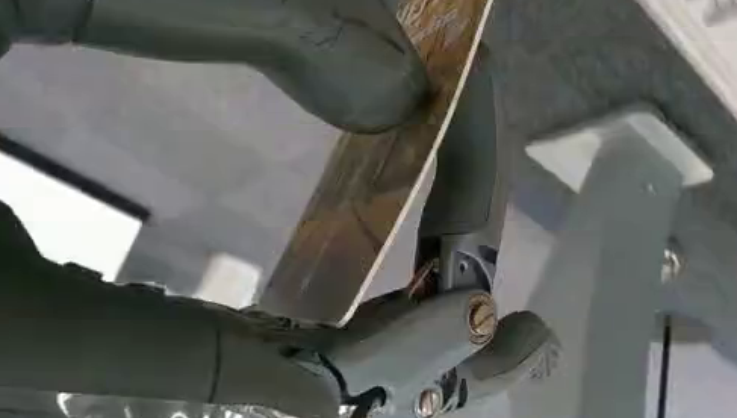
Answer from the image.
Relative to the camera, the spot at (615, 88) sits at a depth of 134 centimetres.
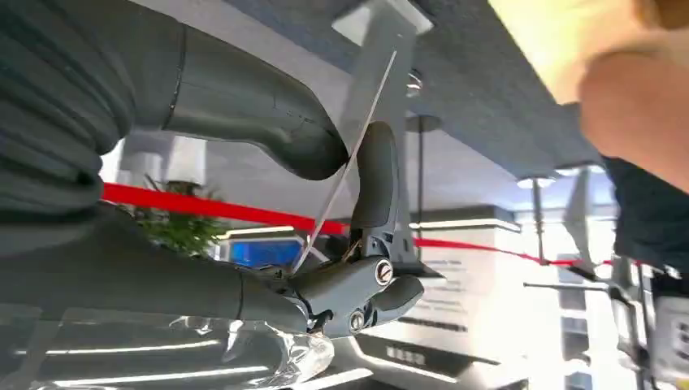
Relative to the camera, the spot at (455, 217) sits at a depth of 551 centimetres.
